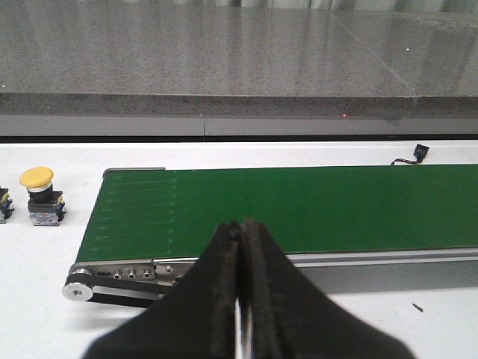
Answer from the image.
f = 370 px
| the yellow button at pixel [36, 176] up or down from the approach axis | down |
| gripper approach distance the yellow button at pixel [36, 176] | 0.333 m |
